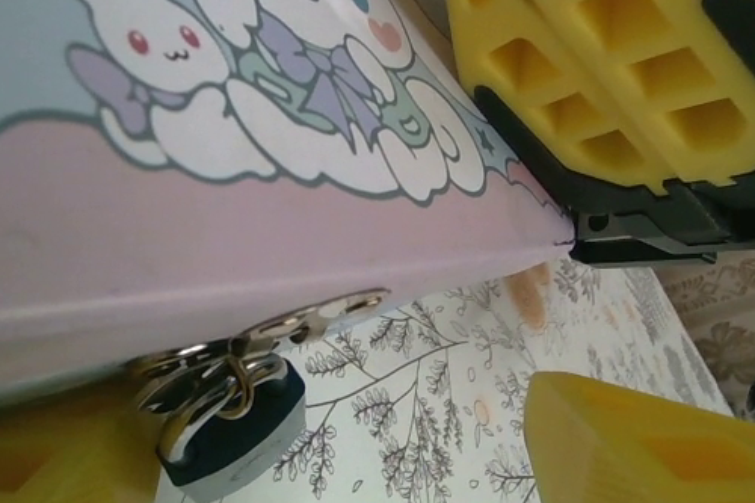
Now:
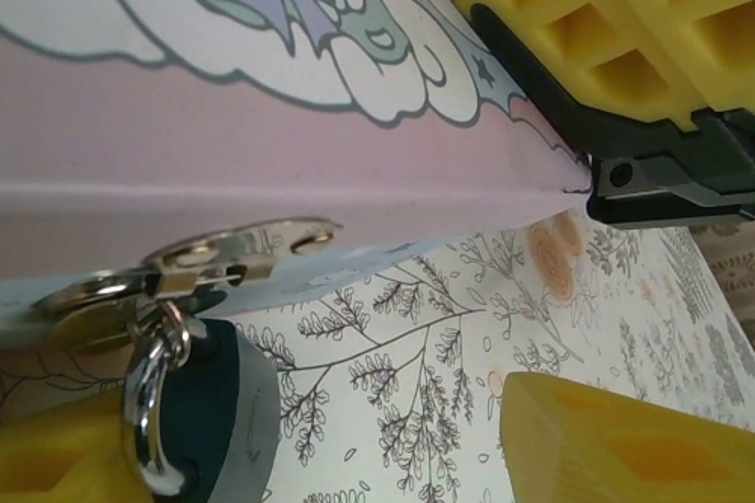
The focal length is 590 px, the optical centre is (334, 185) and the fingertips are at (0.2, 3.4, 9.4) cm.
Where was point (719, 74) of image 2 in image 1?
[686, 153]
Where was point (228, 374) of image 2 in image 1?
[277, 416]
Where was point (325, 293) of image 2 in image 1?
[331, 334]
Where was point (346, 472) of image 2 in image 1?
[355, 502]
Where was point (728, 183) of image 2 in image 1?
[694, 237]
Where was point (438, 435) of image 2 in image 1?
[433, 464]
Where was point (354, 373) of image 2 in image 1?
[356, 408]
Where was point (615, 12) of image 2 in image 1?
[600, 101]
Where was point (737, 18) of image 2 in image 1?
[701, 113]
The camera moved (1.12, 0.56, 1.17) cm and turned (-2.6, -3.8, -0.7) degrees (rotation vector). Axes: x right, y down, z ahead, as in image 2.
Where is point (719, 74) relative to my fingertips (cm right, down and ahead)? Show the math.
Match in image 1: (686, 153)
Lens distortion: small
With the camera's turn undone = (686, 153) rotated by (2.6, 3.8, 0.7) degrees = (743, 129)
Disparity in y = 129 - 74 = 55 px
Pixels from centre = 129 - 185 = -56 px
Depth = (focal length · move down - pixels from centre · move ahead) / disparity = (590 · 0.56 - (-56) · 1.17) / 55 = (330.4 - (-65.52)) / 55 = 395.92 / 55 = 7.2 cm
Right of the camera = (x - centre x) · depth / focal length = (719 - 334) · 7.2 / 590 = 4.7 cm
Down from the camera = (y - centre y) · depth / focal length = (74 - 185) · 7.2 / 590 = -1.4 cm
Offset = (right, down, depth) - fingertips = (4.7, -1.4, 7.2) - (0.2, 3.4, 9.4) = (4.5, -4.8, -2.2) cm
Between the fingers? no
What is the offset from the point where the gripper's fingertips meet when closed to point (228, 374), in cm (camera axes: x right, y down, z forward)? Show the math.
Match in image 1: (277, 416)
Lens distortion: small
With the camera's turn undone = (277, 416) rotated by (2.6, 3.8, 0.7) degrees = (314, 384)
Disparity in x = 314 - 228 = 86 px
Pixels from centre = 314 - 334 = -20 px
Depth = (focal length · move right - pixels from centre · move ahead) / disparity = (590 · 1.12 - (-20) · 1.17) / 86 = (660.8 - (-23.4)) / 86 = 684.2 / 86 = 8.0 cm
Right of the camera = (x - centre x) · depth / focal length = (228 - 334) · 8.0 / 590 = -1.4 cm
Down from the camera = (y - centre y) · depth / focal length = (374 - 185) · 8.0 / 590 = 2.6 cm
Offset = (right, down, depth) - fingertips = (-1.4, 2.6, 8.0) - (0.2, 3.4, 9.4) = (-1.6, -0.8, -1.4) cm
Between the fingers? maybe
